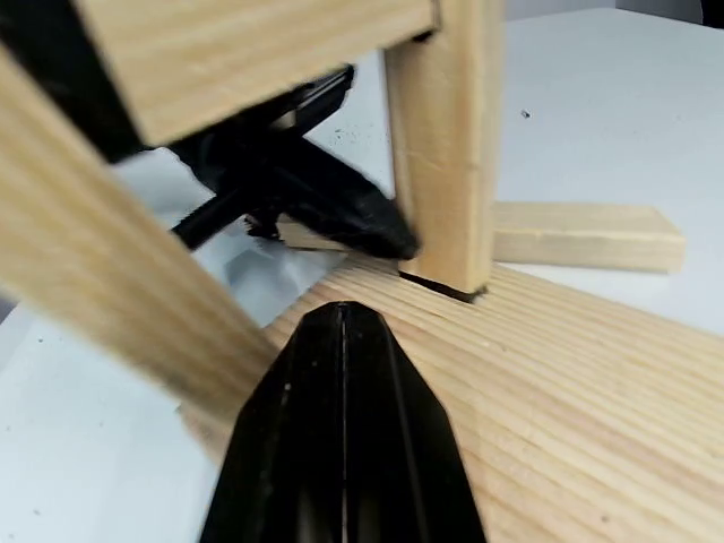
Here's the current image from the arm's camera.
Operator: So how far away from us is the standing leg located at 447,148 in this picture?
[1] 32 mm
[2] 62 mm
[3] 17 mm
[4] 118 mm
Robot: 4
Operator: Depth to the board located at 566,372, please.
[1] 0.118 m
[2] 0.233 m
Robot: 1
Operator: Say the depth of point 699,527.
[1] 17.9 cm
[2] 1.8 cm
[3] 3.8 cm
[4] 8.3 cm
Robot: 4
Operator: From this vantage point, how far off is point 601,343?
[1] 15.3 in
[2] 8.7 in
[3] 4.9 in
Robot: 3
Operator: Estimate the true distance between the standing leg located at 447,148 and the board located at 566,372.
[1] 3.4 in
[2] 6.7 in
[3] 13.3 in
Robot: 1
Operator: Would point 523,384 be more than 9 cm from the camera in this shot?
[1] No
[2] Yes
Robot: 2
